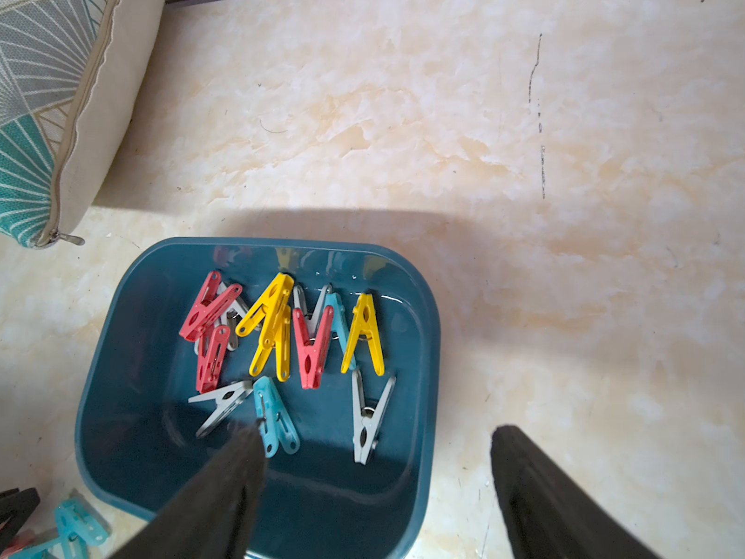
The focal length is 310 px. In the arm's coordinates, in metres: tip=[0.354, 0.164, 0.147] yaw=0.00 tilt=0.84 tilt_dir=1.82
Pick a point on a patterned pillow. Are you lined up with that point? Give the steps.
Patterned pillow: at (5, 51)
Going straight down, the gripper lands at: (424, 423)
Error right in the image: about -0.298 m
Error up in the image: about 0.251 m
Image right, in the arm's axes = (cos(yaw), sin(yaw)) = (cos(0.00), sin(0.00)) = (1.000, 0.000)
Image up, in the arm's axes = (-sin(yaw), cos(yaw)) = (0.000, 1.000)
Move = error right * image right + error up * image up = -0.298 * (1.000, 0.000) + 0.251 * (0.000, 1.000) = (-0.298, 0.251) m
Target = tip + move = (0.354, 0.164) + (-0.298, 0.251) = (0.056, 0.415) m
Length of the move = sqrt((-0.298)^2 + 0.251^2) = 0.390 m
Lined up (within 0.02 m)? 0.390 >= 0.02, so no
